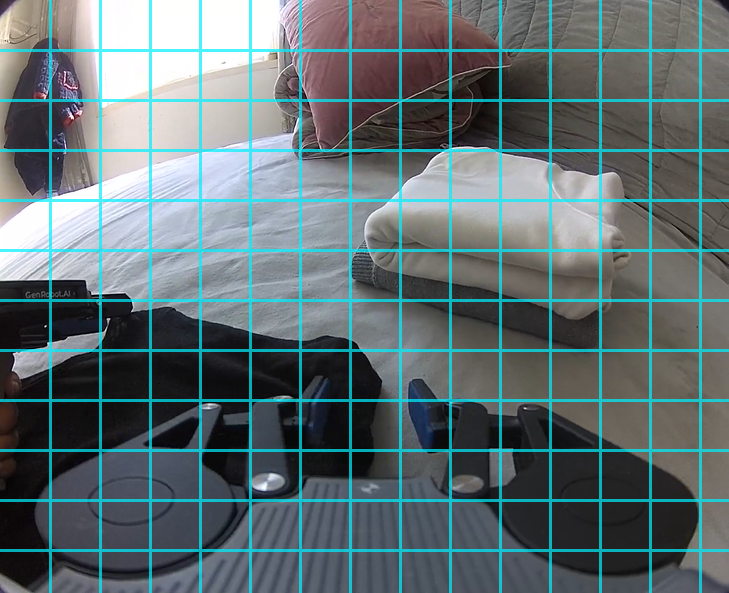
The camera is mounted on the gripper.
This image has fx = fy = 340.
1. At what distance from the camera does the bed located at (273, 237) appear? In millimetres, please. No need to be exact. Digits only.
363
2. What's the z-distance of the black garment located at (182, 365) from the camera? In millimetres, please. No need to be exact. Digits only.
173
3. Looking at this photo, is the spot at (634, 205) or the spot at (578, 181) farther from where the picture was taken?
spot at (634, 205)
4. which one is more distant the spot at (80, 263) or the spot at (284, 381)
spot at (80, 263)
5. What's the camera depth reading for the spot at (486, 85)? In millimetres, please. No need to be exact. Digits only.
702
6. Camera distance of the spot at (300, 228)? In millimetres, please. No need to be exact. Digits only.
375
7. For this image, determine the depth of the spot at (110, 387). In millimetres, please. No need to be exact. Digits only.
158
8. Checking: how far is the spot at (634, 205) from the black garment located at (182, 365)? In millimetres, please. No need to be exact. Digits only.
572
